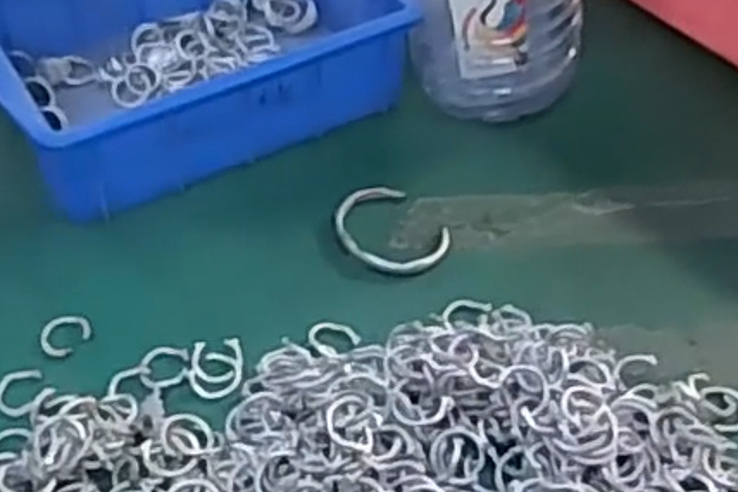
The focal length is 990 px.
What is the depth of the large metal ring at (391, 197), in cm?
55.8
